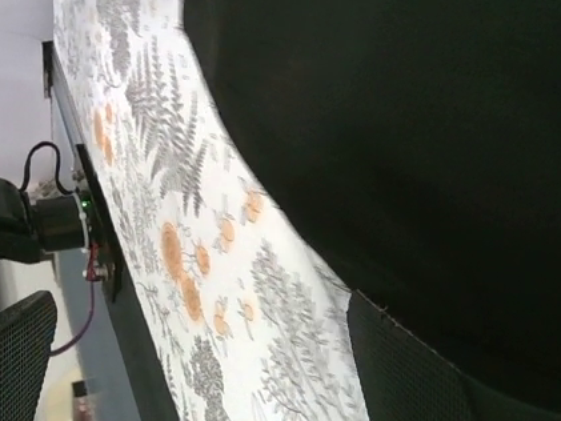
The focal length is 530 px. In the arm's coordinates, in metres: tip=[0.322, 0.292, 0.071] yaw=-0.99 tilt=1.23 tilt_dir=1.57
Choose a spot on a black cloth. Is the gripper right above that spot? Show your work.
Black cloth: at (416, 69)
Where the gripper would land: (356, 273)
Error right in the picture ≈ 0.019 m
Error up in the picture ≈ 0.064 m
Picture right, in the arm's axes = (cos(yaw), sin(yaw)) = (cos(-0.99), sin(-0.99)) = (0.549, -0.836)
Picture up, in the arm's axes = (-sin(yaw), cos(yaw)) = (0.836, 0.549)
Move = error right · picture right + error up · picture up = 0.019 · (0.549, -0.836) + 0.064 · (0.836, 0.549) = (0.064, 0.019) m
New position = tip + move = (0.322, 0.292) + (0.064, 0.019) = (0.386, 0.311) m
Length of the move = √(0.064² + 0.019²) = 0.067 m
Lined up (within 0.02 m)? 0.067 ≥ 0.02, so no
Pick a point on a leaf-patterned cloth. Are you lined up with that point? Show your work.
Leaf-patterned cloth: at (245, 309)
Where the gripper would land: (356, 273)
Error right in the picture ≈ -0.085 m
Error up in the picture ≈ -0.053 m
Picture right, in the arm's axes = (cos(yaw), sin(yaw)) = (cos(-0.99), sin(-0.99)) = (0.549, -0.836)
Picture up, in the arm's axes = (-sin(yaw), cos(yaw)) = (0.836, 0.549)
Move = error right · picture right + error up · picture up = -0.085 · (0.549, -0.836) + (-0.053) · (0.836, 0.549) = (-0.091, 0.042) m
New position = tip + move = (0.322, 0.292) + (-0.091, 0.042) = (0.231, 0.334) m
Length of the move = √((-0.091)² + 0.042²) = 0.100 m
Lined up (within 0.02 m)? 0.100 ≥ 0.02, so no
